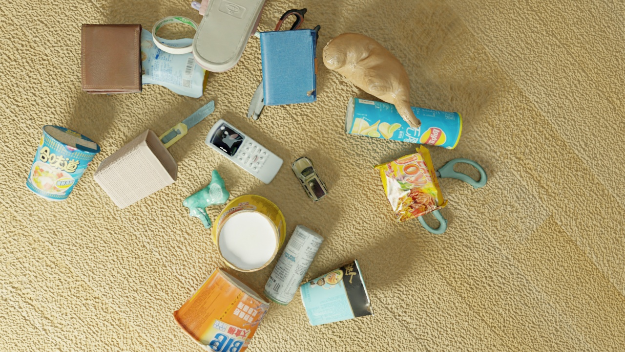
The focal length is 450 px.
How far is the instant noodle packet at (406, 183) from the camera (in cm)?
85.8
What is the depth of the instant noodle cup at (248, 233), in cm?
81.6
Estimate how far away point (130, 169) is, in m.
0.749
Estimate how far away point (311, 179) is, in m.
0.842
